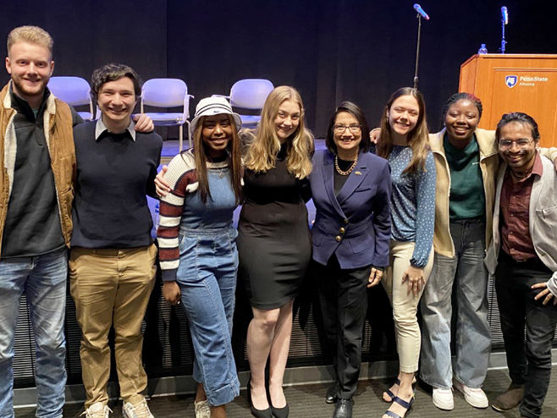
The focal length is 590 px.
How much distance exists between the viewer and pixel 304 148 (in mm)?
2450

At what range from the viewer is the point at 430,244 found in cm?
259

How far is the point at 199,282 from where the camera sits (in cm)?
234

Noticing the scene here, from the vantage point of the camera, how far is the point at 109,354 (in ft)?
8.21

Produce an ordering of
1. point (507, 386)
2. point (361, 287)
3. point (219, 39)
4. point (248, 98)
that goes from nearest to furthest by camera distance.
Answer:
point (361, 287), point (507, 386), point (248, 98), point (219, 39)

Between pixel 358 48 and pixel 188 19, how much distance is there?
2.21 meters

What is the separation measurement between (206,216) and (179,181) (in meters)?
0.18

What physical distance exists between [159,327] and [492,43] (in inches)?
269

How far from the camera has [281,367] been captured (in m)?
2.72

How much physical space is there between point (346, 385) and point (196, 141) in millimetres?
1345

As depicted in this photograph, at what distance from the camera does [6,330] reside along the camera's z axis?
217cm

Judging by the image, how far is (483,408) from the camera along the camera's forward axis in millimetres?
2845

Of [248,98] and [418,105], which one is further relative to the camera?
[248,98]

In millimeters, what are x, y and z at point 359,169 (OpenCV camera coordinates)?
(337, -164, 2484)

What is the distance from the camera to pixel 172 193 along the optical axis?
2255 millimetres

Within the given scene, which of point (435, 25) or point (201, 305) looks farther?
point (435, 25)

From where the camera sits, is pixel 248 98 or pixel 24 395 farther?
pixel 248 98

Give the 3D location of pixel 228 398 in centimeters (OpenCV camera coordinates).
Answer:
(-21, 79, 245)

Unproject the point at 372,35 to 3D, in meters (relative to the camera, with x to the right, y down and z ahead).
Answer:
(1.21, -2.24, 7.72)

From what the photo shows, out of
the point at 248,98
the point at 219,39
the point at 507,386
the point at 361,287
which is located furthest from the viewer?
the point at 219,39

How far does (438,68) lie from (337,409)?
6250 mm

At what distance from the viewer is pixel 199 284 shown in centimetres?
234

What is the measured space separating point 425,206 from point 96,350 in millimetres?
1522
